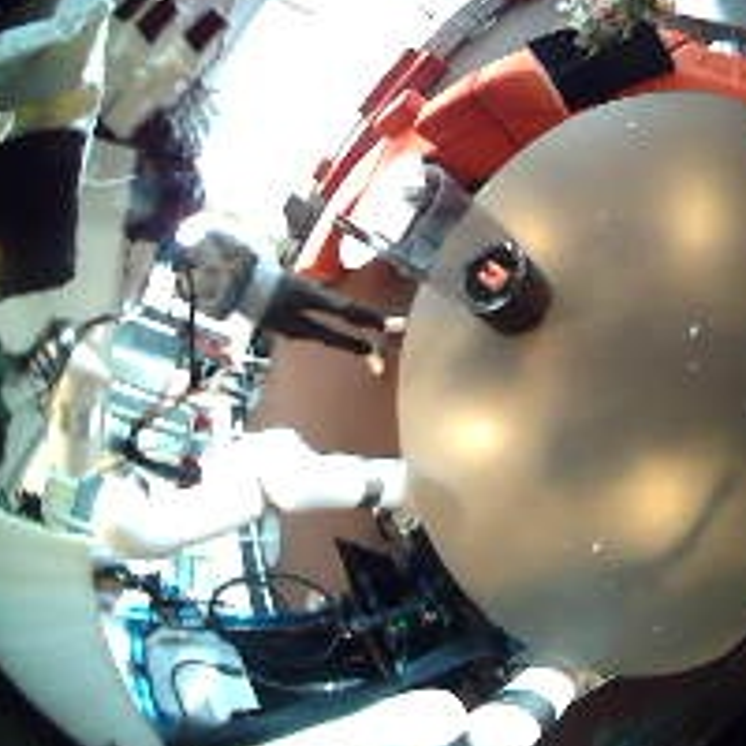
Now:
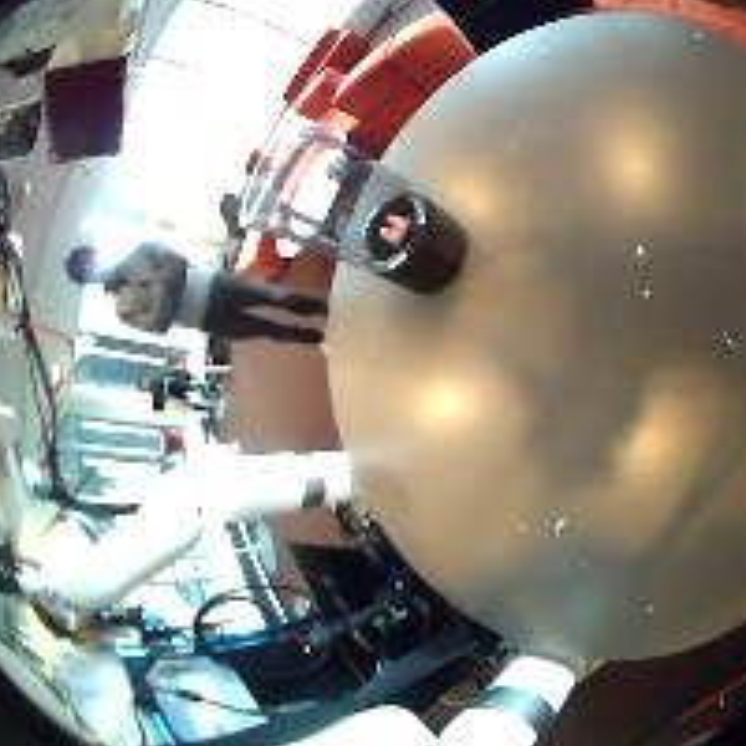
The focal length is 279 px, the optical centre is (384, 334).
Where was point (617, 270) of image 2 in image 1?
[671, 342]
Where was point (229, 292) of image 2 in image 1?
[294, 294]
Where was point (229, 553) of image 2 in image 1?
[234, 539]
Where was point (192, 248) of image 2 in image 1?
[255, 242]
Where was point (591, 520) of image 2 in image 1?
[619, 546]
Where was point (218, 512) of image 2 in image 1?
[281, 499]
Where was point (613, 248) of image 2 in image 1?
[677, 322]
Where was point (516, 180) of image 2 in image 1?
[598, 248]
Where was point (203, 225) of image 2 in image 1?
[263, 221]
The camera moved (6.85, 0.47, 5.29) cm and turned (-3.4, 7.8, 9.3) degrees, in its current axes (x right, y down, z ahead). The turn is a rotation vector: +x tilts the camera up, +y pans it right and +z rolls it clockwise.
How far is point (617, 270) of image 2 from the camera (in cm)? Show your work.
Same point in image 1: (671, 342)
Lens distortion: too large to triangulate
Depth ≈ 21.1 cm
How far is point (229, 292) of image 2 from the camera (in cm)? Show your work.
Same point in image 1: (294, 294)
Lens distortion: too large to triangulate
Depth ≈ 129.6 cm
